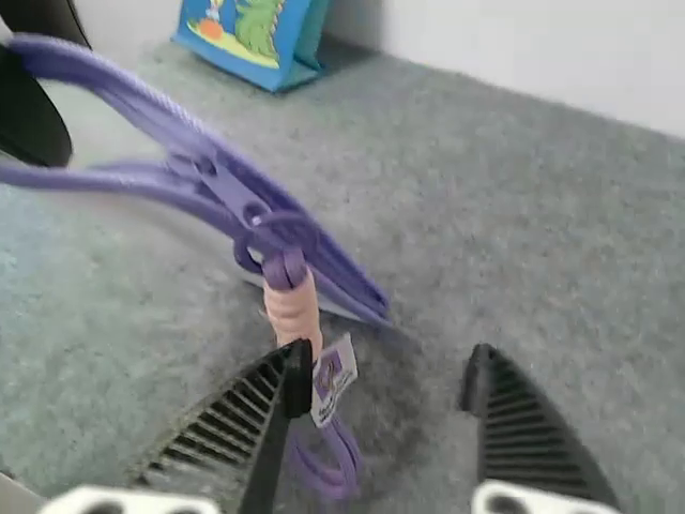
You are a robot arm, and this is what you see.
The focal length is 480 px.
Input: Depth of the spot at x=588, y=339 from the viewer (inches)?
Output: Estimated at 10.6 in.
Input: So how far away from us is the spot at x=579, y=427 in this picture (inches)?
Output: The camera is 9.4 in from the spot at x=579, y=427.
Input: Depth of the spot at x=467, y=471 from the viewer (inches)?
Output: Estimated at 9.2 in.
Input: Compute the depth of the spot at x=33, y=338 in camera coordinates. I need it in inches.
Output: Around 12.4 in.
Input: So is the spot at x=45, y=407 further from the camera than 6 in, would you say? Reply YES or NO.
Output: YES.
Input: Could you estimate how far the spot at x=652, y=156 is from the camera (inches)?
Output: I'd say 14.2 in.
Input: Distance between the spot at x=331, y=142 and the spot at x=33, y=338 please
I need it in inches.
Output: About 10.5 in apart.
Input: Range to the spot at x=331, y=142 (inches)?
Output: I'd estimate 16.7 in.
